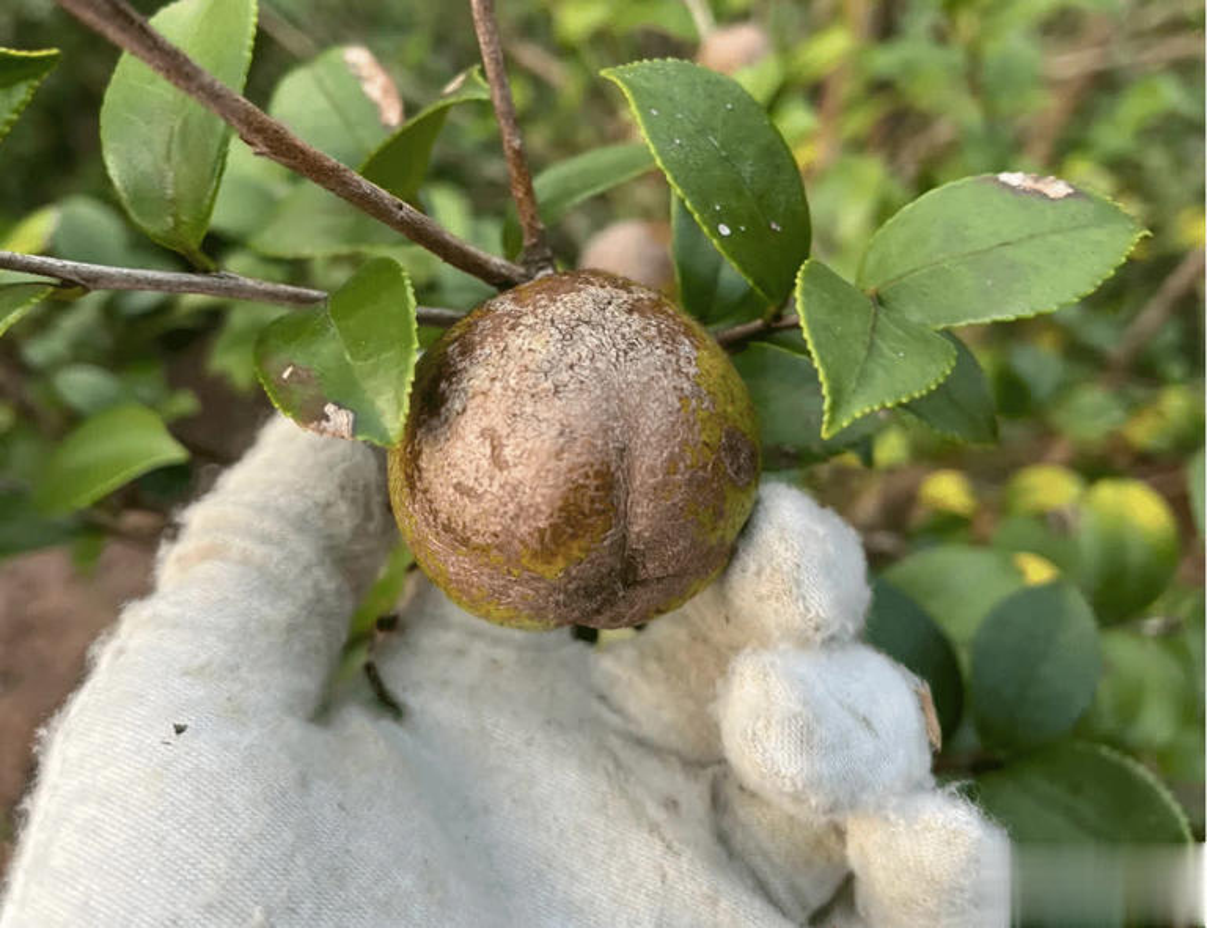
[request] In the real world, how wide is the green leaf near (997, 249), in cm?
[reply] 1.6 centimetres
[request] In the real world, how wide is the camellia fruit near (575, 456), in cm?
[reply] 4.0 centimetres
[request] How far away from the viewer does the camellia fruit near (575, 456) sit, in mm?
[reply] 136 millimetres
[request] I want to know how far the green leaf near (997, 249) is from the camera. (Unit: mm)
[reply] 145 millimetres
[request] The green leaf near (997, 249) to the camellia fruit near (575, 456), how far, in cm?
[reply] 5.3 centimetres
